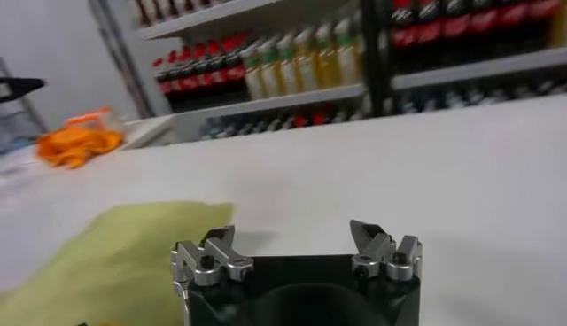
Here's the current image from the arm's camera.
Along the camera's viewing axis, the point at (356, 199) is 36.0cm out.
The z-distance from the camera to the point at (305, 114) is 120.7cm.
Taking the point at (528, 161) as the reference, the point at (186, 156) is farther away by 29.0cm.
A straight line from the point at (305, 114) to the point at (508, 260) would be 101.4cm long.
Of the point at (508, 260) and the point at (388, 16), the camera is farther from the point at (388, 16).
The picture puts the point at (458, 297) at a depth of 22.5cm.
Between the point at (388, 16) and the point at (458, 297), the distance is 88.7cm.
